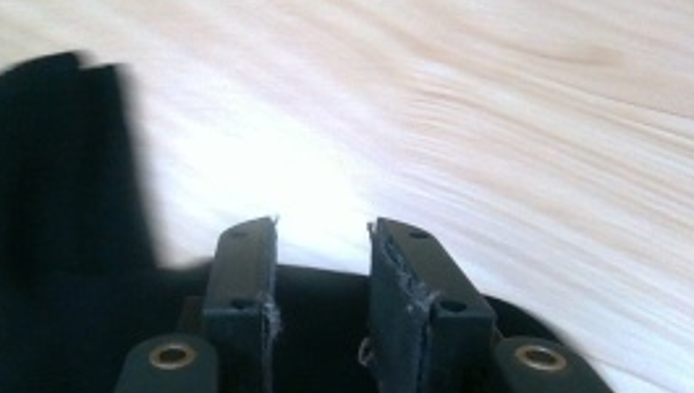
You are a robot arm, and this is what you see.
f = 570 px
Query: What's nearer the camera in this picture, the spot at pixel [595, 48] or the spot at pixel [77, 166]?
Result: The spot at pixel [77, 166]
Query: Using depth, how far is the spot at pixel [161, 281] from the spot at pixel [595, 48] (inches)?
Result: 6.6 inches
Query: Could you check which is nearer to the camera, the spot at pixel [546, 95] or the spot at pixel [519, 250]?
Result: The spot at pixel [519, 250]
